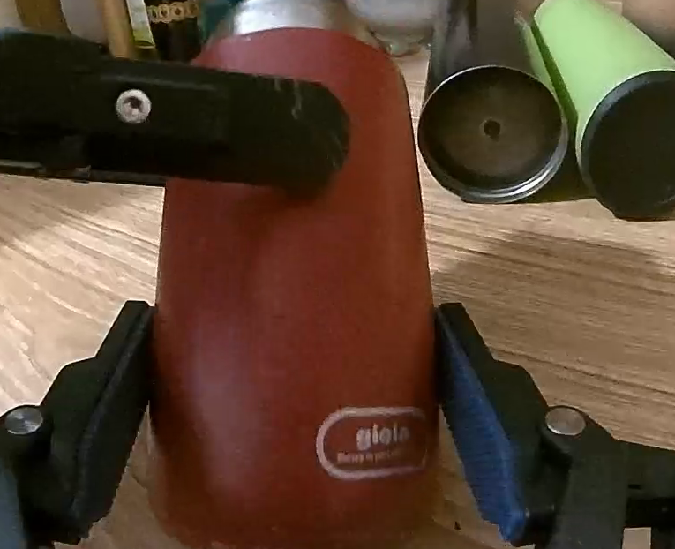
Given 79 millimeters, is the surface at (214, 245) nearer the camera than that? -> No.
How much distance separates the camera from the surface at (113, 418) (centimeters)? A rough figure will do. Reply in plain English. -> From the lens, the surface at (113, 418) is about 9 centimeters away.
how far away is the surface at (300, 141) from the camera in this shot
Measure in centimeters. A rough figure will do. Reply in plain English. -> The camera is separated from the surface at (300, 141) by 9 centimeters.
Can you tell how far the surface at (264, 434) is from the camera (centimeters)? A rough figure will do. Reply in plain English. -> Looking through the camera, the surface at (264, 434) is about 9 centimeters away.
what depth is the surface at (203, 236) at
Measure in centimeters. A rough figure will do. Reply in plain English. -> Relative to the camera, the surface at (203, 236) sits at a depth of 10 centimeters.
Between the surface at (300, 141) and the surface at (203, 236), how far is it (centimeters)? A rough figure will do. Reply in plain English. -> The direct distance between the surface at (203, 236) and the surface at (300, 141) works out to 3 centimeters.
